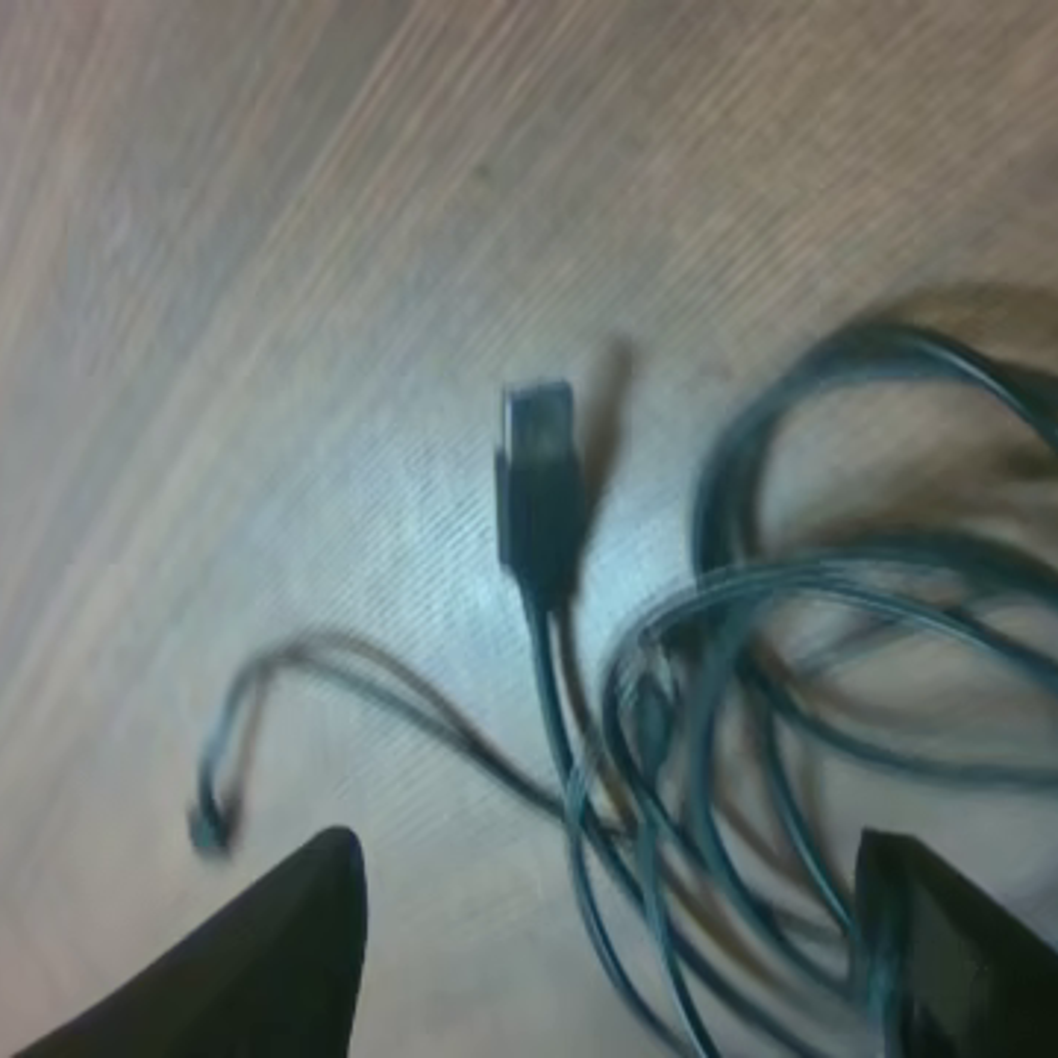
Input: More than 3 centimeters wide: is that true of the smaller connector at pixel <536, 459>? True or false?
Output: false
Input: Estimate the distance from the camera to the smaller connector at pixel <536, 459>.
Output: 18.2 centimeters
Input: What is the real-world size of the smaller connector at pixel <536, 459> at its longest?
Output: 4.5 centimeters
